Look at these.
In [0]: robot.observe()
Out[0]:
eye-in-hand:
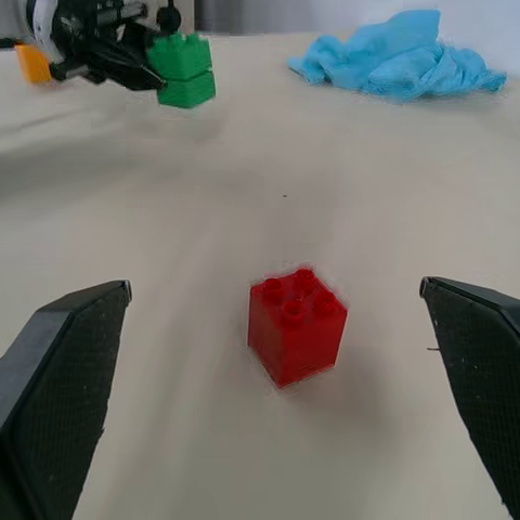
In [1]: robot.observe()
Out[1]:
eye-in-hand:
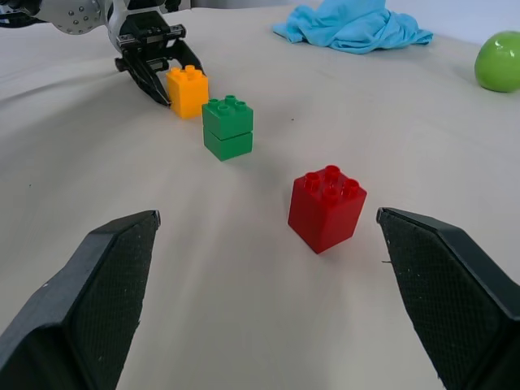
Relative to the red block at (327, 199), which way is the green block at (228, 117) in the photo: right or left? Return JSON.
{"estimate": "left"}
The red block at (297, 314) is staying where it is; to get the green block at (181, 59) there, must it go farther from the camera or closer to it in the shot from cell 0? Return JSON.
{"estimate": "closer"}
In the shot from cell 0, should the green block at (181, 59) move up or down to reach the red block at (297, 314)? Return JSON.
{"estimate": "down"}
